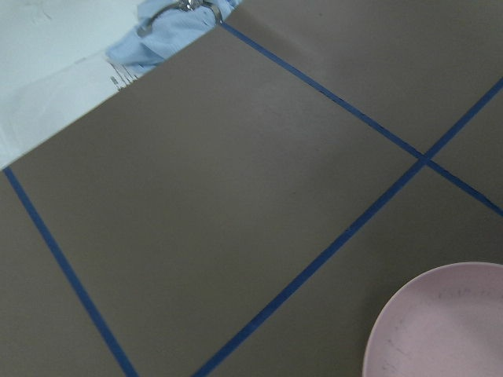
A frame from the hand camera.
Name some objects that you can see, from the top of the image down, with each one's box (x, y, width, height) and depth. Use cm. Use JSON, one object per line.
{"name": "light blue cloth", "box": [106, 0, 136, 74], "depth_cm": 70.4}
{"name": "pink plate", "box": [363, 262, 140, 115], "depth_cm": 35.8}

